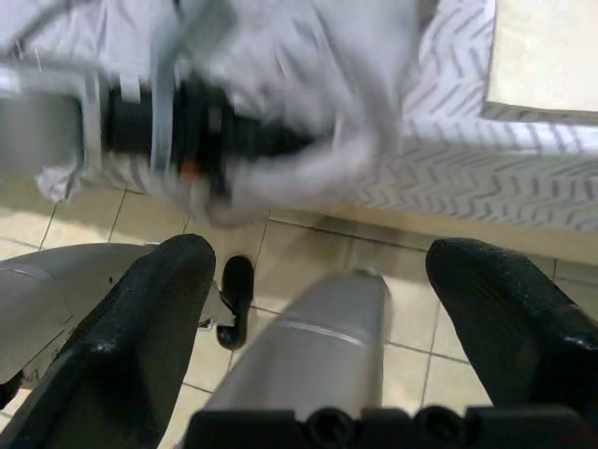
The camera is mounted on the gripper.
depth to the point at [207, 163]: 23.5 cm
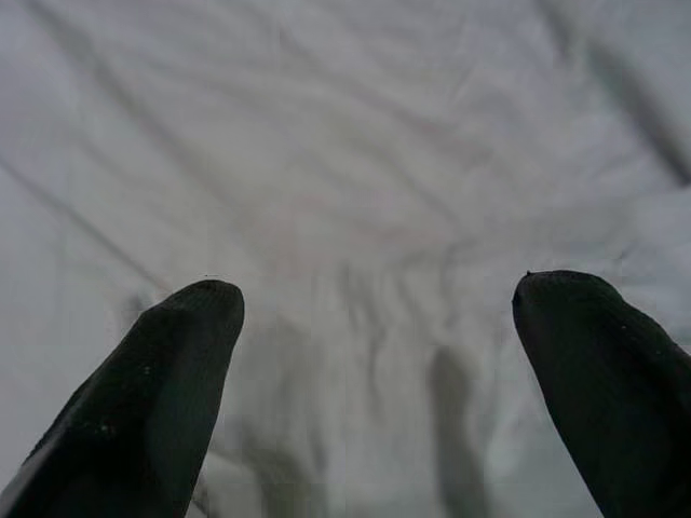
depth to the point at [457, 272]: 20.2 cm
